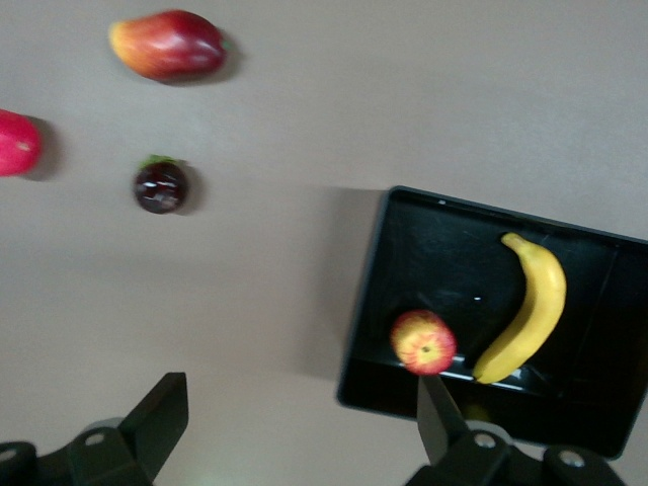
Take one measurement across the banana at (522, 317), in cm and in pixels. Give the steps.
True size ≈ 15.7 cm
Edges: (511, 371), (538, 245)
Size in pixels = √((538 − 511)² + (371 − 245)²) = 129 px
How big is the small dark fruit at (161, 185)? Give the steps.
True size ≈ 6.6 cm
Edges: (149, 211), (174, 159)
Size in pixels = √((174 − 149)² + (211 − 159)²) = 58 px
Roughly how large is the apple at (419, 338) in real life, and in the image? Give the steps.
True size ≈ 7.8 cm
Edges: (401, 314), (443, 369)
Size in pixels = √((443 − 401)² + (369 − 314)²) = 69 px
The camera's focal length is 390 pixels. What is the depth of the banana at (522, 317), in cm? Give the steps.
Distance from the camera = focal length × true size / size in pixels = 390 × 15.7 / 129 = 47.5 cm
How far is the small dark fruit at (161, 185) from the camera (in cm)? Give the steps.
Distance from the camera = focal length × true size / size in pixels = 390 × 6.6 / 58 = 44.4 cm
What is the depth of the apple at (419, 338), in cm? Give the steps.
Distance from the camera = focal length × true size / size in pixels = 390 × 7.8 / 69 = 44.1 cm
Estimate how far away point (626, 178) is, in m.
0.46
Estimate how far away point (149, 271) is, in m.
0.50
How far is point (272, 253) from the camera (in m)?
0.49
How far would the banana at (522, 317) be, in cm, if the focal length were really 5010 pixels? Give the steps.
Distance from the camera = focal length × true size / size in pixels = 5010 × 15.7 / 129 = 609.7 cm
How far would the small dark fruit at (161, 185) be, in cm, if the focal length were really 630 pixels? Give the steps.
Distance from the camera = focal length × true size / size in pixels = 630 × 6.6 / 58 = 71.7 cm
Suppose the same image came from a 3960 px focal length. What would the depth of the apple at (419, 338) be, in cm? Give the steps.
Distance from the camera = focal length × true size / size in pixels = 3960 × 7.8 / 69 = 447.7 cm
